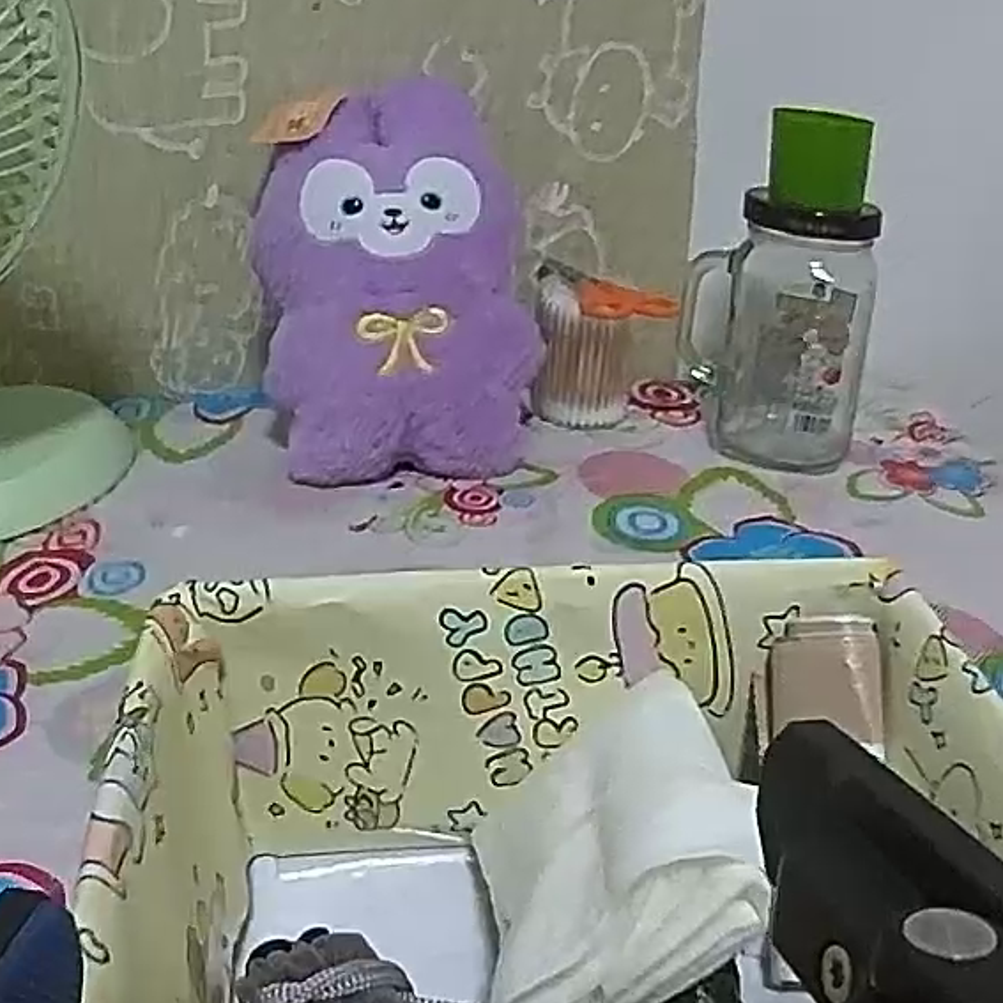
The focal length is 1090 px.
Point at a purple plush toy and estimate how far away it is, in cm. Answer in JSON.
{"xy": [398, 305], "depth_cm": 50.1}
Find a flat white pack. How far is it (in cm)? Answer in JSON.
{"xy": [372, 897], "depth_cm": 28.9}
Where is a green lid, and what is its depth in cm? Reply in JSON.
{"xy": [821, 160], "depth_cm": 47.8}
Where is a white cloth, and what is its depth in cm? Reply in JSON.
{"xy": [628, 871], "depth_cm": 20.7}
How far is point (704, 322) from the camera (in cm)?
59.7
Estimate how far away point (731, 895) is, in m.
0.201
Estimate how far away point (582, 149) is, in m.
0.591
